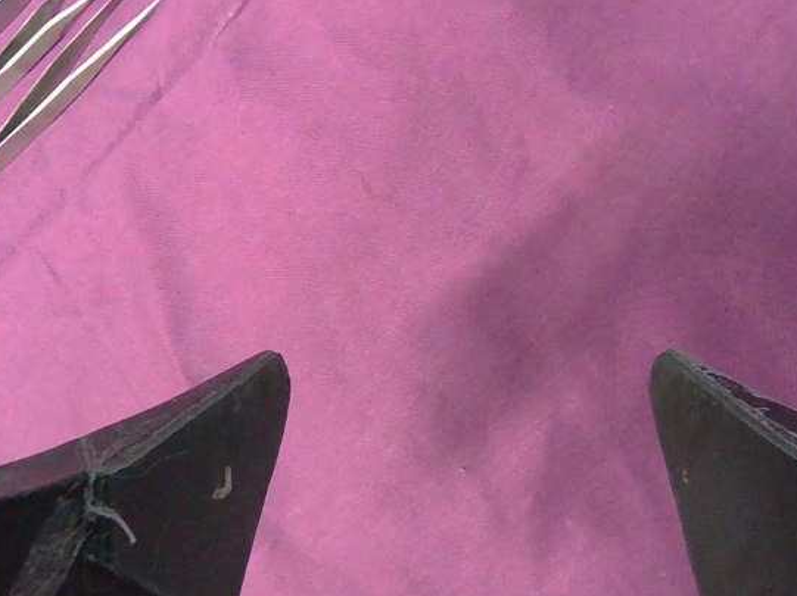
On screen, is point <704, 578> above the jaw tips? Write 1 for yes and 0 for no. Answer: 0
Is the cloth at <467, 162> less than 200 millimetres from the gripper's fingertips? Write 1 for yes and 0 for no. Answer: 1
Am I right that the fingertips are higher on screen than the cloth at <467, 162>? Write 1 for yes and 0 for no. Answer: 0
